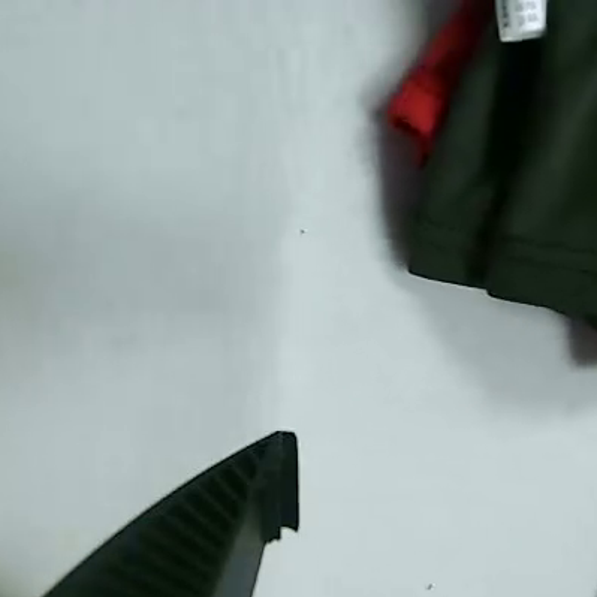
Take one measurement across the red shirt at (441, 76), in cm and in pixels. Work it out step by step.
True size ≈ 1.3 cm
Endpoints: (416, 64), (457, 83)
Size in pixels = √((457 − 416)² + (83 − 64)²) = 45 px
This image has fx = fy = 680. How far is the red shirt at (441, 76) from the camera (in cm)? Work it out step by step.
Distance = focal length × true size / size in pixels = 680 × 1.3 / 45 = 19.6 cm
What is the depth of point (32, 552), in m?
0.203
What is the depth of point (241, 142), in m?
0.203
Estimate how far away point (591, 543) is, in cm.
24.6
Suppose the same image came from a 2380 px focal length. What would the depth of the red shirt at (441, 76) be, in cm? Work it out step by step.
Distance = focal length × true size / size in pixels = 2380 × 1.3 / 45 = 68.8 cm
